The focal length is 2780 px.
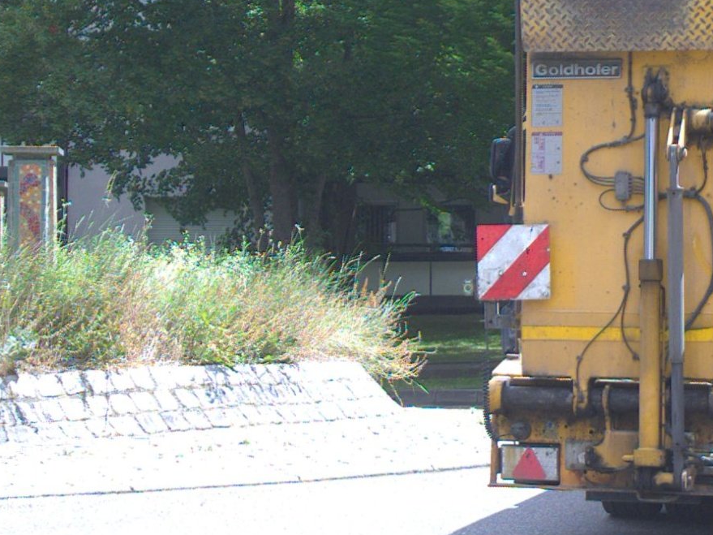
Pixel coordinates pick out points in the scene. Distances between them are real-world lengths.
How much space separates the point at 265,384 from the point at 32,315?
5.87ft

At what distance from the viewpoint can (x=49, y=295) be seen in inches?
627

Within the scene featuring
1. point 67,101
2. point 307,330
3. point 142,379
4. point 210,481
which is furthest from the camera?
point 67,101

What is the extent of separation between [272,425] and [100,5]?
19.7m

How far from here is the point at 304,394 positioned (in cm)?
1726

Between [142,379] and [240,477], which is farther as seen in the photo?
[142,379]

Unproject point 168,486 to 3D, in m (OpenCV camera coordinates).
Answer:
(-0.89, 1.03, 13.21)

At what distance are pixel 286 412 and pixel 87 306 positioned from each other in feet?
4.94

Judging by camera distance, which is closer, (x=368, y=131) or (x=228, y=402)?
(x=228, y=402)

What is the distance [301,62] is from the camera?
117 ft

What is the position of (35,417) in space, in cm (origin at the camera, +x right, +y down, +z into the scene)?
(-178, 82, 1533)

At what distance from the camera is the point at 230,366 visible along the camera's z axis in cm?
1677

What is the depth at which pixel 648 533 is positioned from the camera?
39.8 feet

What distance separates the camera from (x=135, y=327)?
16.0m

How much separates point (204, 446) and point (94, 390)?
2.52ft

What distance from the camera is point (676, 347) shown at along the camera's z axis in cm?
1033

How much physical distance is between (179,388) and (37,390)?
1.07 metres

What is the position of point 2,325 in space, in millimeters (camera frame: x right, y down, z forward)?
(-1985, 325, 15572)

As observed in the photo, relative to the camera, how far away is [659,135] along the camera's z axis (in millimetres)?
10179

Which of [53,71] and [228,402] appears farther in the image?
[53,71]

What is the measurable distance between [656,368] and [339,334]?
25.0 feet

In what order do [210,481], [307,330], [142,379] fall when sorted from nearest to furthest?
[210,481], [142,379], [307,330]

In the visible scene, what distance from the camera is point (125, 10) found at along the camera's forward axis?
35.8 metres
